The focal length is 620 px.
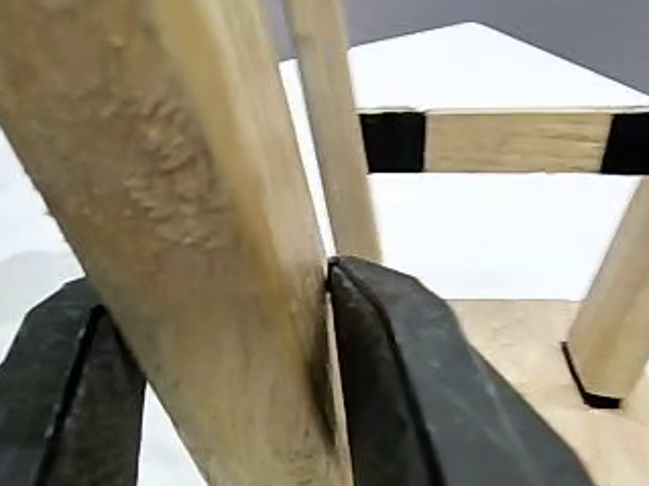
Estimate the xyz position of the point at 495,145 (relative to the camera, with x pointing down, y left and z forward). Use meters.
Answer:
(-0.034, -0.058, 0.223)

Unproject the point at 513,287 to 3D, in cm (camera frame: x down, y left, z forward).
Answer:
(2.6, -10.8, 37.6)

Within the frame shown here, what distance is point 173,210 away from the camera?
6.3 centimetres

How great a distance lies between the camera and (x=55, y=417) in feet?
0.196

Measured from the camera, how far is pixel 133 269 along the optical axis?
6.6 centimetres

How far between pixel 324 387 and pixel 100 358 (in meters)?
0.034

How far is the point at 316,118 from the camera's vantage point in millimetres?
206

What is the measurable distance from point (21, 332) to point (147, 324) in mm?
17

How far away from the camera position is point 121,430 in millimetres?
74

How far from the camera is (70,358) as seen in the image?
67 millimetres

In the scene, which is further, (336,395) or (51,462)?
(336,395)

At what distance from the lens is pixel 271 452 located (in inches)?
3.42

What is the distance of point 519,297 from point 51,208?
0.337 meters

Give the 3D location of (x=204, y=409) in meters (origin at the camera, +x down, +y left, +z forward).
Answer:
(0.022, 0.016, 0.080)

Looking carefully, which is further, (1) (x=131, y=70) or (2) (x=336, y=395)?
(2) (x=336, y=395)

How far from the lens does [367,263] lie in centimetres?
9.4

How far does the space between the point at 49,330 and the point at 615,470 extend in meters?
0.264

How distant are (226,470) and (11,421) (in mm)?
37

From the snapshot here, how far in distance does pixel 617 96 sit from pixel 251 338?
1.944 feet

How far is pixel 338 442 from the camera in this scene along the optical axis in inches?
3.79
